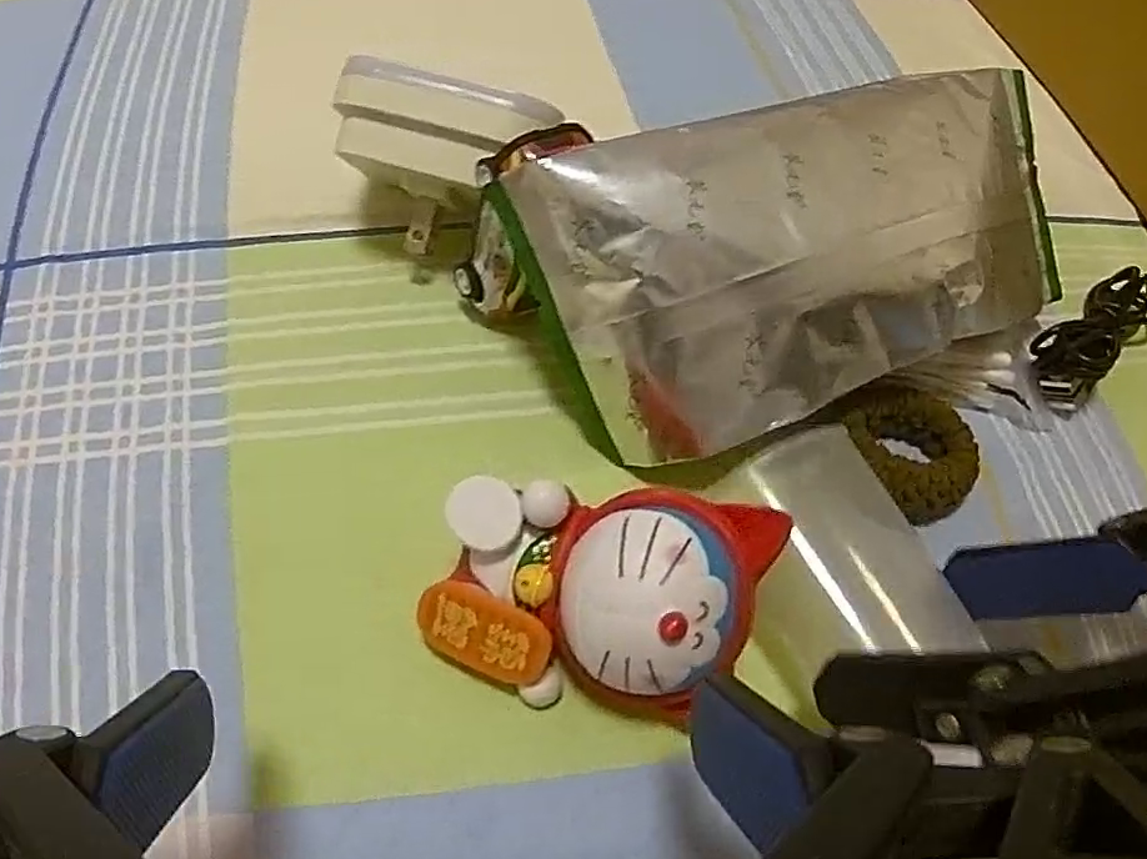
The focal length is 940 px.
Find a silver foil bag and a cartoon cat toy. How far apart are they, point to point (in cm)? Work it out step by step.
Silver foil bag: at (747, 266), depth ≈ 21.5 cm
Cartoon cat toy: at (630, 593), depth ≈ 18.0 cm
Offset across the image ≈ 8.2 cm
Depth offset = 21.5 - 18.0 = 3.5 cm
Distance = √(offset across the image² + depth offset²) = √(8.2² + 3.5²) = 8.9 cm
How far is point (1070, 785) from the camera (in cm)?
7.6
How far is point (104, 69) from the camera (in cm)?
32.4
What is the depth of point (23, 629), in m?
0.209
